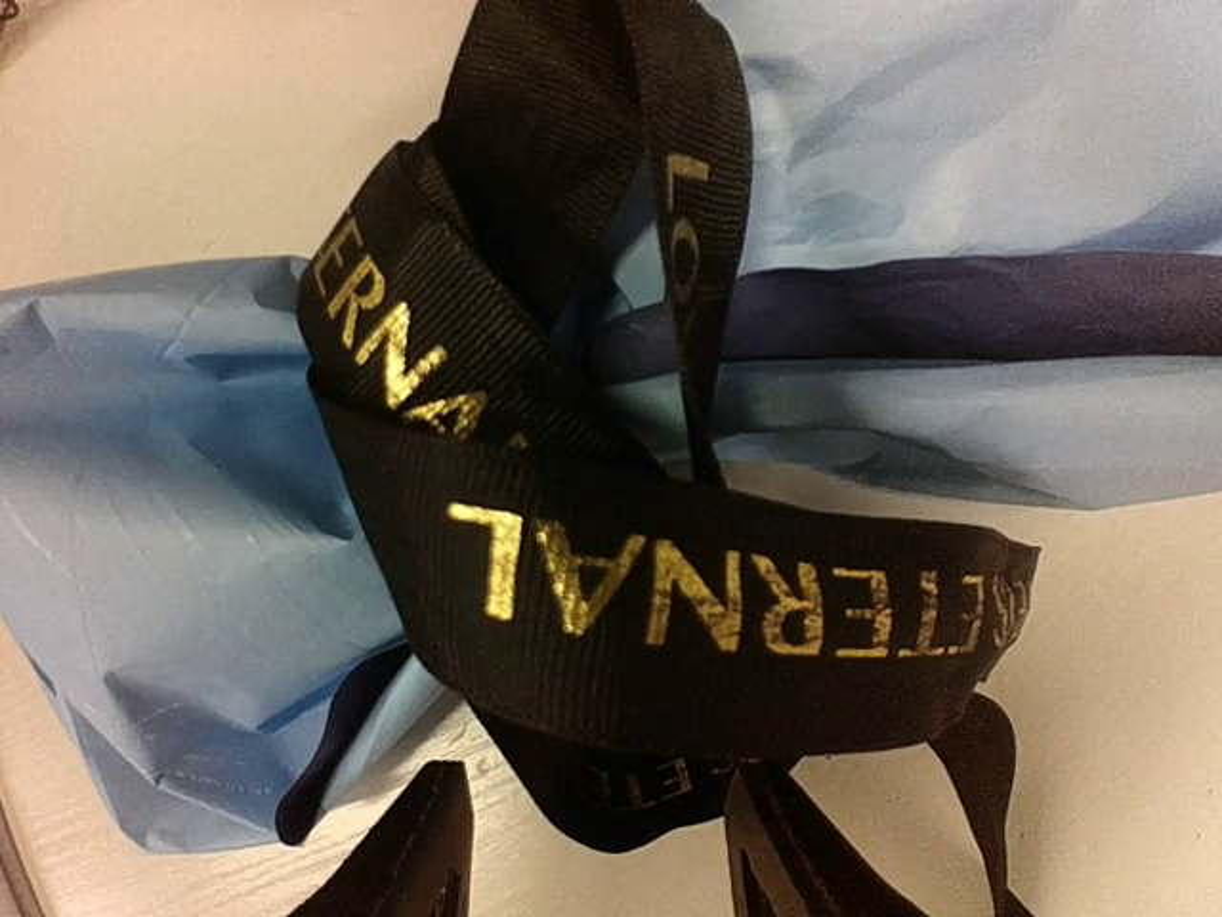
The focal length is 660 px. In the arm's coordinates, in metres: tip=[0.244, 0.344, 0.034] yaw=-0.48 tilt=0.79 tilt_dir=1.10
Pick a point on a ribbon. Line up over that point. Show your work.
Ribbon: pixel (667, 595)
Where the gripper would land: (611, 776)
Gap right in the image ≈ 0.005 m
Gap up in the image ≈ 0.025 m
Image right, in the arm's axes = (cos(yaw), sin(yaw)) = (cos(-0.48), sin(-0.48)) = (0.887, -0.462)
Image up, in the arm's axes = (-sin(yaw), cos(yaw)) = (0.462, 0.887)
Move = gap right · image right + gap up · image up = 0.005 · (0.887, -0.462) + 0.025 · (0.462, 0.887) = (0.016, 0.020) m
Target = tip + move = (0.244, 0.344) + (0.016, 0.020) = (0.260, 0.364) m
Length of the move = √(0.016² + 0.020²) = 0.026 m
Lined up before moving (within 0.02 m)? 0.026 ≥ 0.02, so no
